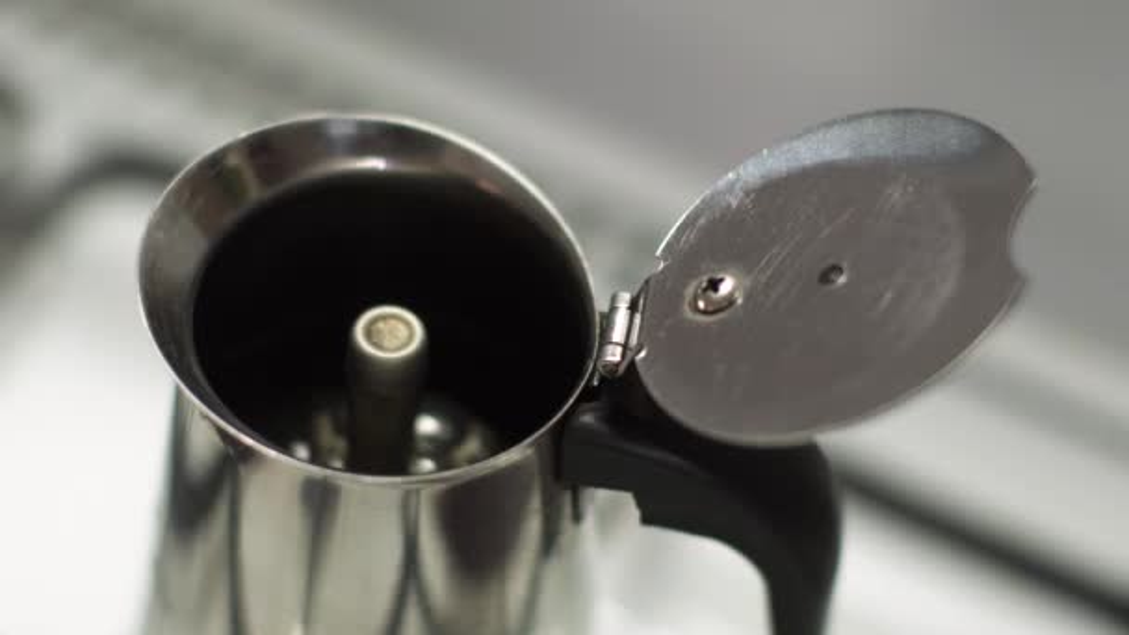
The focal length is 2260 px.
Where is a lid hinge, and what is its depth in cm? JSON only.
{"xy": [619, 336], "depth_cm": 38.0}
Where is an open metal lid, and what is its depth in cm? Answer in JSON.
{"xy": [830, 277], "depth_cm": 37.3}
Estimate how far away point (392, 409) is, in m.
0.404
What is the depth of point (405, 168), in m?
0.418
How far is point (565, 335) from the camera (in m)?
0.416
